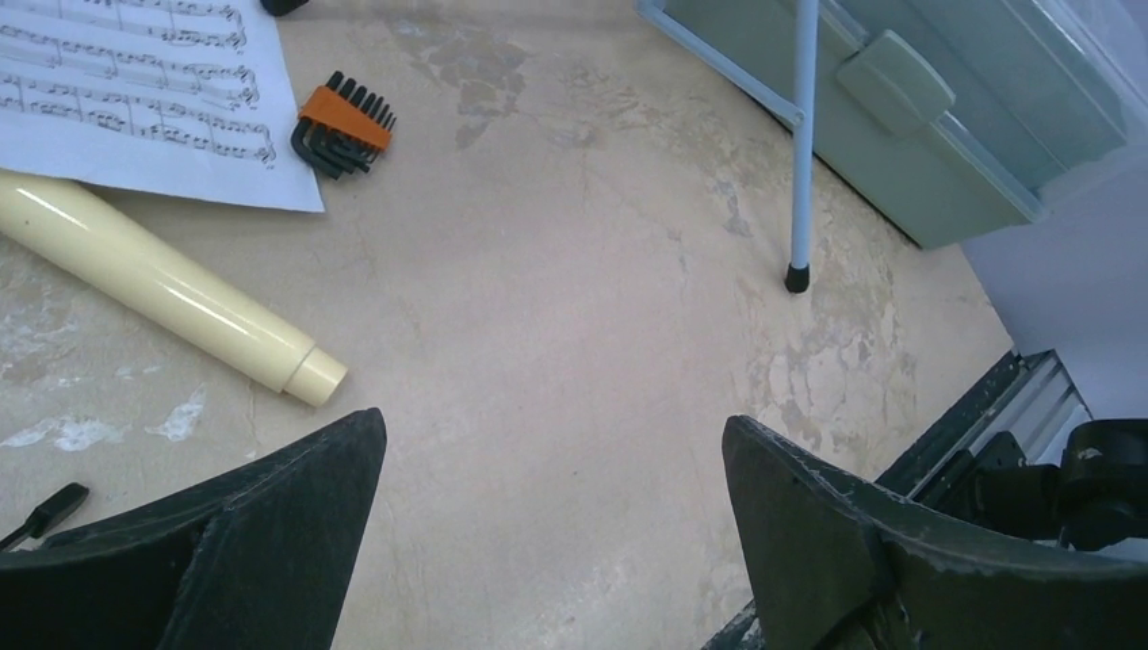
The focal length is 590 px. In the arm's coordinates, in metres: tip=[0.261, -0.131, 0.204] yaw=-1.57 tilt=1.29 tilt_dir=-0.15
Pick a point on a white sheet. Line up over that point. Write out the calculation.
White sheet: pixel (149, 100)
Where the gripper would land: (400, 507)
Offset right in the picture ~ -0.155 m
Offset up in the picture ~ 0.186 m
Picture right, in the arm's axes = (cos(yaw), sin(yaw)) = (cos(-1.57), sin(-1.57)) = (0.001, -1.000)
Picture up, in the arm's axes = (-sin(yaw), cos(yaw)) = (1.000, 0.001)
Move = offset right * picture right + offset up * picture up = -0.155 * (0.001, -1.000) + 0.186 * (1.000, 0.001) = (0.186, 0.155) m
Goal = tip + move = (0.261, -0.131) + (0.186, 0.155) = (0.447, 0.024) m
Length of the move = sqrt(0.186**2 + 0.155**2) = 0.242 m
Already lined up (within 0.02 m)? 0.242 >= 0.02, so no
